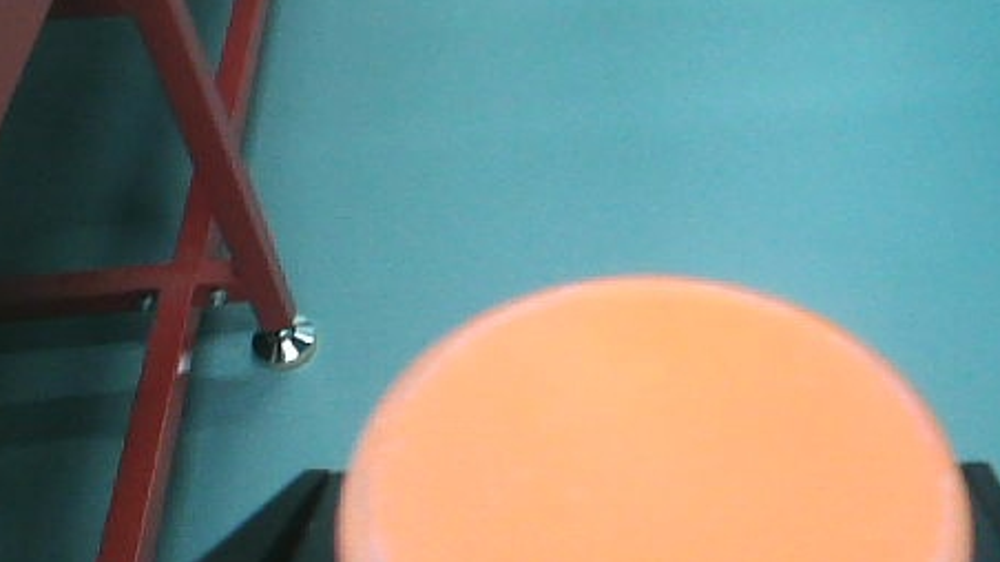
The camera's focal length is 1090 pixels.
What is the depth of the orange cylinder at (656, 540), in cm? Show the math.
Physical size ≈ 4.9 cm
Edge pixels: (337, 540), (972, 540)
Apparent size = 972 - 337 = 635 px
Depth = focal length × physical size / apparent size = 1090 × 4.9 / 635 = 8.4 cm
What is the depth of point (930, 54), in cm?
179.4
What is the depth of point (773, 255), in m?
1.49
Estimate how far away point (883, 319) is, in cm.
141.0
